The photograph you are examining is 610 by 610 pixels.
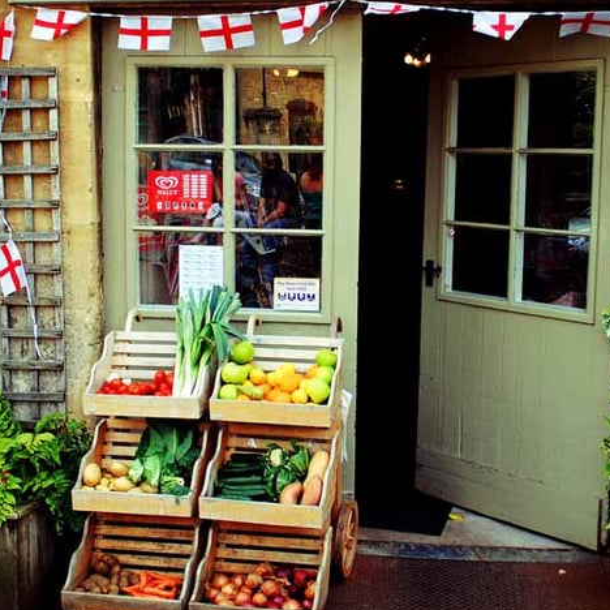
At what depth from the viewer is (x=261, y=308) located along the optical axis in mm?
5865

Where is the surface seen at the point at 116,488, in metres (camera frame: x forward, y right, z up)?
(4.99, -0.93, -0.91)

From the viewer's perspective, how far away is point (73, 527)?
523cm

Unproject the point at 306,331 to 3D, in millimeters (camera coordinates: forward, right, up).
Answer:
(5792, 11, -154)

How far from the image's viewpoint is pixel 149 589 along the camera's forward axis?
4968 millimetres

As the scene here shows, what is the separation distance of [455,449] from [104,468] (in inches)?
94.1

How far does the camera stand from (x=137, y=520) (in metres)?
5.17

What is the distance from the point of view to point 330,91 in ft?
18.4

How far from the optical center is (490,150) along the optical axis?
20.1 feet

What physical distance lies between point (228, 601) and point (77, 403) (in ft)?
5.31

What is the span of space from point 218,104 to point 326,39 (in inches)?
28.5

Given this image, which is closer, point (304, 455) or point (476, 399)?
point (304, 455)

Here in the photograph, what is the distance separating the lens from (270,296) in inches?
230

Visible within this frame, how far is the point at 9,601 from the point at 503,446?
3007mm

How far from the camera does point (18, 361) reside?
5839 millimetres

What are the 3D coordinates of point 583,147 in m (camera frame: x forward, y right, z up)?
(5.71, 1.59, 0.90)

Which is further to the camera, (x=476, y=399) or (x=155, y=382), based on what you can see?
(x=476, y=399)

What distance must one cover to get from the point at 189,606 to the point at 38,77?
3.02 m

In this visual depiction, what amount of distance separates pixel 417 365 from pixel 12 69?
381 centimetres

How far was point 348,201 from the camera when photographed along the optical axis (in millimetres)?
5643
